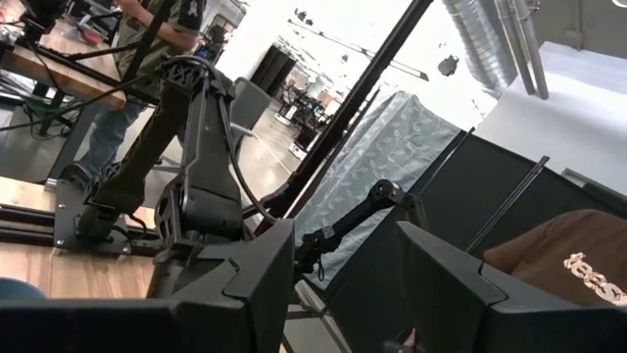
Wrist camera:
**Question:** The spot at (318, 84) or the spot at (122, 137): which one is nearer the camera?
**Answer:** That would be the spot at (122, 137).

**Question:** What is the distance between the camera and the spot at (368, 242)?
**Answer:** Maybe 2.3 m.

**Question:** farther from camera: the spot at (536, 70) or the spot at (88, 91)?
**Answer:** The more distant is the spot at (536, 70).

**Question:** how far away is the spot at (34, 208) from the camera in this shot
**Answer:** About 0.6 m from the camera.

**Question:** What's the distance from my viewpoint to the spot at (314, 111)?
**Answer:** 4.8 m, roughly.

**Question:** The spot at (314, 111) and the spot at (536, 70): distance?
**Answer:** About 2.8 m.

